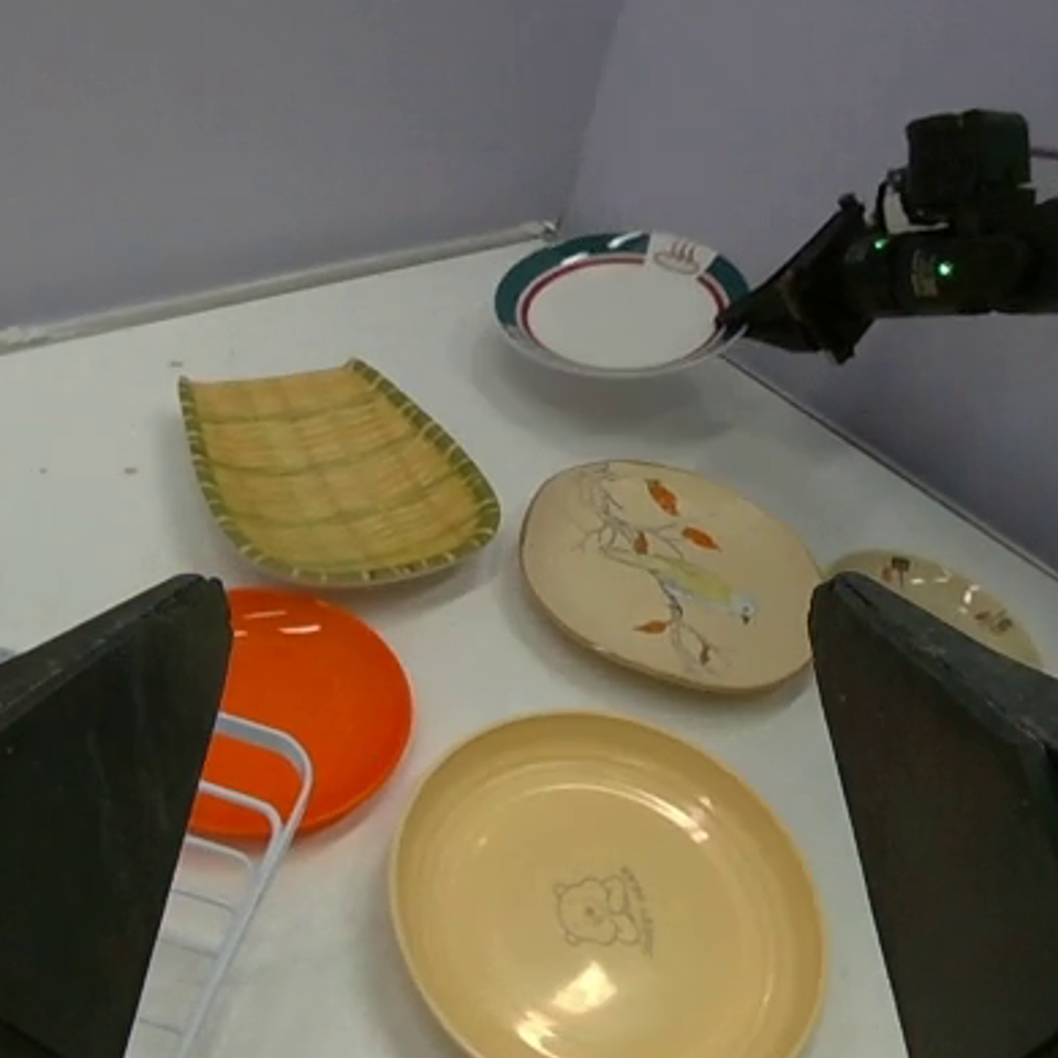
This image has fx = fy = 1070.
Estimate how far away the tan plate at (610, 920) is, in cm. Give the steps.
Real span ~ 19.7 cm
Edge pixels: (393, 911), (820, 911)
Span in the image = 820 - 393 = 427 px
Depth = focal length * real span / span in the image = 1070 * 19.7 / 427 = 49.4 cm
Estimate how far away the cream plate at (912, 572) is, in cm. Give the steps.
Real span ~ 12.4 cm
Edge pixels: (853, 555), (1027, 634)
Span in the image = sqrt((1027 - 853)**2 + (634 - 555)**2) = 191 px
Depth = focal length * real span / span in the image = 1070 * 12.4 / 191 = 69.5 cm
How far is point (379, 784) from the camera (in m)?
0.49
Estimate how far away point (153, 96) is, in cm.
70.3
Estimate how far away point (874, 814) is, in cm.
12.2
